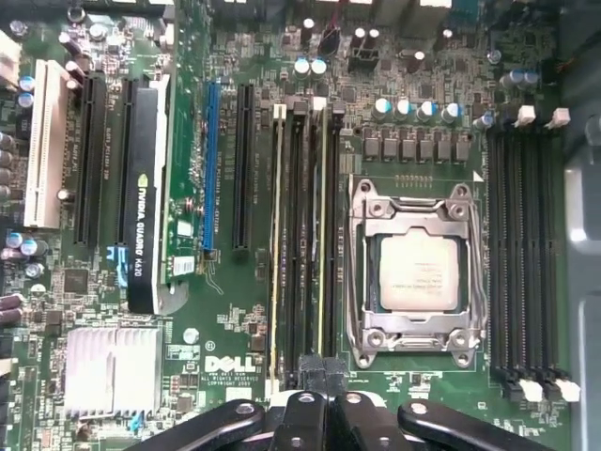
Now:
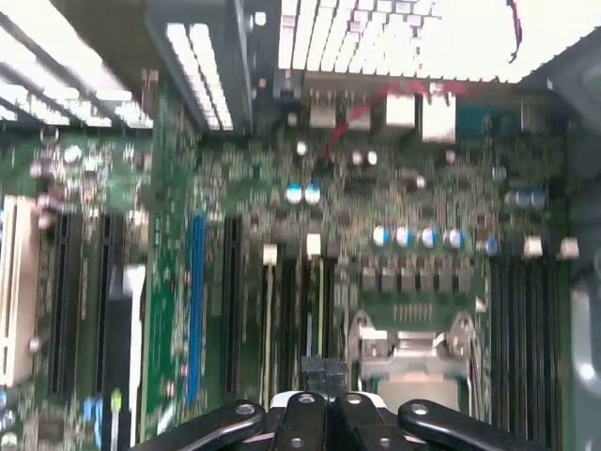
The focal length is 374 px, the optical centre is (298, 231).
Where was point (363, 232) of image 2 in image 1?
[367, 106]
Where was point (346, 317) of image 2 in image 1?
[351, 183]
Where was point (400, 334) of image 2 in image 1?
[402, 197]
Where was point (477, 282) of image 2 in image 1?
[474, 155]
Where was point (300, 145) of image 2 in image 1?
[308, 19]
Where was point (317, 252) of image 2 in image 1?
[323, 109]
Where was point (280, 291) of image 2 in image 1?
[288, 156]
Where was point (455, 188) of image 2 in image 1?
[453, 70]
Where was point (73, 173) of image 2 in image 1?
[98, 48]
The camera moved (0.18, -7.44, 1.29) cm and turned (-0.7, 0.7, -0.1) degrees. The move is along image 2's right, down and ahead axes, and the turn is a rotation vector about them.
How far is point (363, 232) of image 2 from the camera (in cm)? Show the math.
In image 1: (367, 106)
Lens distortion: small
Corrected for the turn = (367, 106) rotated by (0.7, -0.7, 0.1) degrees = (363, 101)
Shift in y = 101 - 232 = -131 px
Pixels from centre = 101 - 231 = -130 px
Depth = (focal length · move down - pixels from centre · move ahead) / shift = (374 · (-7.44) - (-130) · 1.29) / (-131) = (-2782.56 - (-167.7)) / (-131) = -2614.86 / (-131) = 20.0 cm
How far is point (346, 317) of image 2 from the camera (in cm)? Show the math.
In image 1: (351, 183)
Lens distortion: small
Corrected for the turn = (351, 183) rotated by (0.7, -0.7, 0.1) degrees = (347, 179)
Shift in y = 179 - 317 = -138 px
Pixels from centre = 179 - 231 = -52 px
Depth = (focal length · move down - pixels from centre · move ahead) / shift = (374 · (-7.44) - (-52) · 1.29) / (-138) = (-2782.56 - (-67.08)) / (-138) = -2715.48 / (-138) = 19.7 cm
